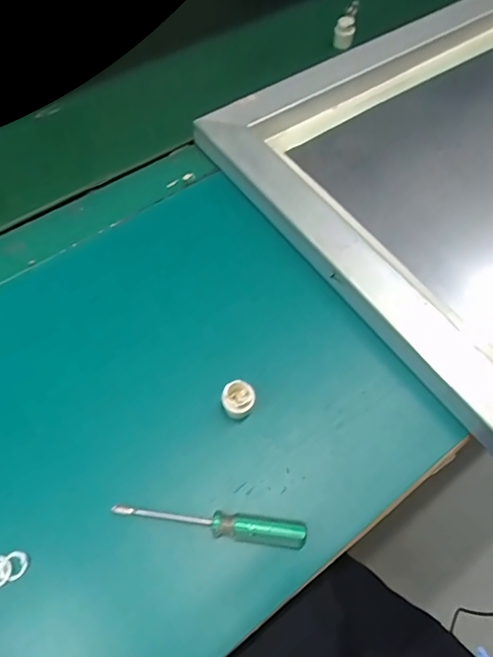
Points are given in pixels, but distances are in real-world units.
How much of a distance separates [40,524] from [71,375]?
114mm

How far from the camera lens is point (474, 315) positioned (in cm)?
50.4

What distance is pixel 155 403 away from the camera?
0.39 m

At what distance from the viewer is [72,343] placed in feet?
1.28

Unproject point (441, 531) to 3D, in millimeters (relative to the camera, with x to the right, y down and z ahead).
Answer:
(379, 395, 906)

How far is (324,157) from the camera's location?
0.46 meters

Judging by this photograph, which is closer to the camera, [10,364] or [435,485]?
[10,364]

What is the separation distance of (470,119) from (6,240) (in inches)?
18.01

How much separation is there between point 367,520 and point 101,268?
30.6 cm

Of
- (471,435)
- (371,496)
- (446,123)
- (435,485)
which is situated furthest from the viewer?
(435,485)

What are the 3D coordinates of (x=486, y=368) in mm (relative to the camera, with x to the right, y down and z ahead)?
(165, 28, 321)

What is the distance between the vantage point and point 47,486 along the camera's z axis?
35.7 cm

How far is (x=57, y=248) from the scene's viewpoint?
15.43 inches

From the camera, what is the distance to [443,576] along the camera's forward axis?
92.9 centimetres

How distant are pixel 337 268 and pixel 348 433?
0.457ft

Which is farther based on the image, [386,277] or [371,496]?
[371,496]

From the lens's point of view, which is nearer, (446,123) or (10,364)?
(10,364)

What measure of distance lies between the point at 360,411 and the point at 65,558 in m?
0.25

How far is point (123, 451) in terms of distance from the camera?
15.03 inches

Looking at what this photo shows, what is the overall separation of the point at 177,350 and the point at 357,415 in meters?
0.16

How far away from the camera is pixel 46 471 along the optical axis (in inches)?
14.22

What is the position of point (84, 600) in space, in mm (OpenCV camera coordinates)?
(-114, 192, 329)

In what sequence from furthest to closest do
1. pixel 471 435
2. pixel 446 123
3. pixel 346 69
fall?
pixel 346 69 > pixel 446 123 > pixel 471 435
